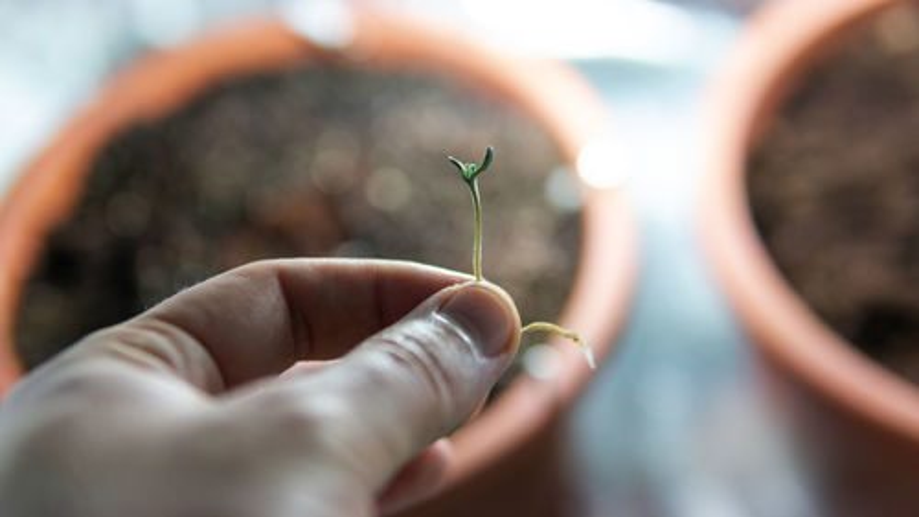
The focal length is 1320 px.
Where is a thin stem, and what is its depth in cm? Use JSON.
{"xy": [478, 230], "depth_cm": 27.4}
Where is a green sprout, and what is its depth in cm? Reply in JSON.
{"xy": [476, 251], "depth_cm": 28.4}
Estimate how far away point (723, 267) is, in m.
0.39
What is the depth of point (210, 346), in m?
0.27
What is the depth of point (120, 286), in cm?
41.1
